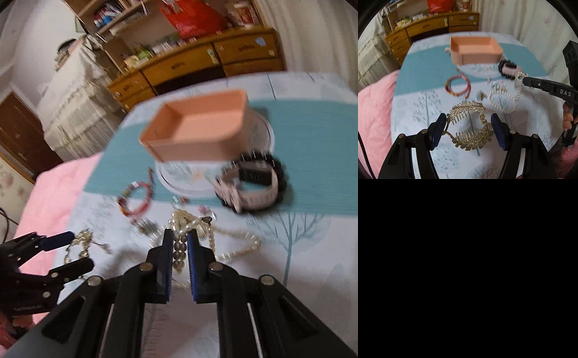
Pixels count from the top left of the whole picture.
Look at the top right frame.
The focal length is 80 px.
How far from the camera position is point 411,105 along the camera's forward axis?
0.634 ft

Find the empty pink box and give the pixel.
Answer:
(475,51)

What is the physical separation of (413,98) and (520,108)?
0.971 feet

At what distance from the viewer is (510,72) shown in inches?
8.52

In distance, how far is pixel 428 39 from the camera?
36.3 cm

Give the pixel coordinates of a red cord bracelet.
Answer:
(458,86)

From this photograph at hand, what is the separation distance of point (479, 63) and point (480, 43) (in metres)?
0.13

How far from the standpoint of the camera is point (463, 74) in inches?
9.47

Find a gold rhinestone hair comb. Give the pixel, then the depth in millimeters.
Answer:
[470,126], 176 millimeters

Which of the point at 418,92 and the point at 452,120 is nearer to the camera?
the point at 452,120

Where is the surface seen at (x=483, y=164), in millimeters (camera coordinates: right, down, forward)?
(36, 154, 135)

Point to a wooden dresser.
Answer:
(432, 29)

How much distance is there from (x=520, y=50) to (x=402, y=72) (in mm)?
555

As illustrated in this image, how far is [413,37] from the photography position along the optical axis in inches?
26.65

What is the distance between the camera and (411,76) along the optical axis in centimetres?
23.9

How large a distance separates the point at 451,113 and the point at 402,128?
0.17 meters

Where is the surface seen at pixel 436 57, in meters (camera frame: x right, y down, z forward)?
(-0.115, -0.133, 0.279)

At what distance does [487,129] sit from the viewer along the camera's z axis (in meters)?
0.10

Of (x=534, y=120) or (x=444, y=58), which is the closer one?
(x=534, y=120)

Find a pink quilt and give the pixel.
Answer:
[373, 110]

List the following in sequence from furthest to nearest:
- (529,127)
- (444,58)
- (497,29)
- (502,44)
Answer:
1. (497,29)
2. (502,44)
3. (444,58)
4. (529,127)

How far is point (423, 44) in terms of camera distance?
337mm
